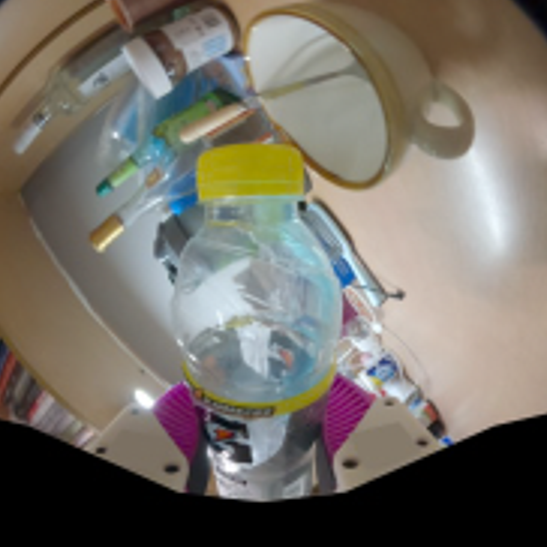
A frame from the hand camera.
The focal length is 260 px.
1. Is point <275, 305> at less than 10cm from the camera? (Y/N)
Y.
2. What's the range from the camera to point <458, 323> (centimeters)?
22.0
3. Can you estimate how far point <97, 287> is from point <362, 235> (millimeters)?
595
